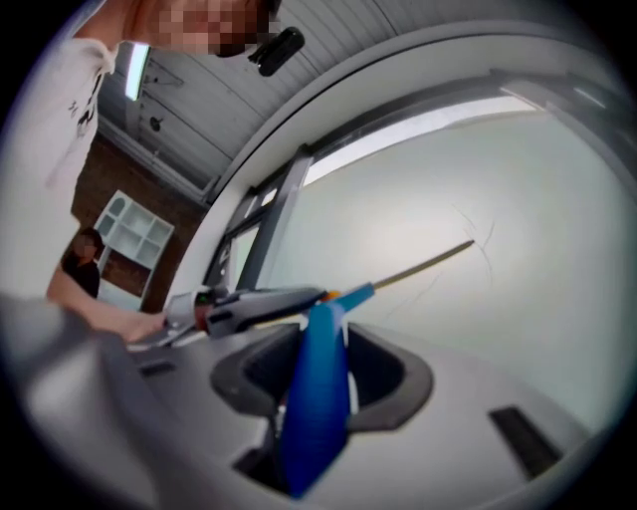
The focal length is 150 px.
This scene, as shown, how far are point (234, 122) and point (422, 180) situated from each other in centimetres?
194.1

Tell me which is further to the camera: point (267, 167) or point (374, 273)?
point (267, 167)

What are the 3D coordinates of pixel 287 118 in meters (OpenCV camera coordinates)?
(-0.301, -1.174, 1.040)

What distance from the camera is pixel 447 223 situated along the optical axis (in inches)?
12.97

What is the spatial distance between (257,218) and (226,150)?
1439 millimetres

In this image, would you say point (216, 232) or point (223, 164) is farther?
point (223, 164)

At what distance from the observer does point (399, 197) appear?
1.521 ft

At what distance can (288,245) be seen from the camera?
0.745m

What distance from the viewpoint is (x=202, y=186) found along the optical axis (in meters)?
2.041

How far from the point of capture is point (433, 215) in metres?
0.364

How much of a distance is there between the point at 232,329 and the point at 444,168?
0.682 m

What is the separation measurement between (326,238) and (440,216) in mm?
397

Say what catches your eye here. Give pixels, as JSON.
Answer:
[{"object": "glass", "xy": [498, 179]}, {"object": "broad blue handle", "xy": [317, 408]}]

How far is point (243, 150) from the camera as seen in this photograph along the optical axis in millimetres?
1370

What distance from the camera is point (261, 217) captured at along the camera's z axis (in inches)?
37.98

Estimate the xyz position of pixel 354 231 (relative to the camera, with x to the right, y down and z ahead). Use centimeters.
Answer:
(11.9, -7.0, 52.0)

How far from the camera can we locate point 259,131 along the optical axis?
3.854 feet

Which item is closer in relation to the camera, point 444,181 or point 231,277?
point 444,181
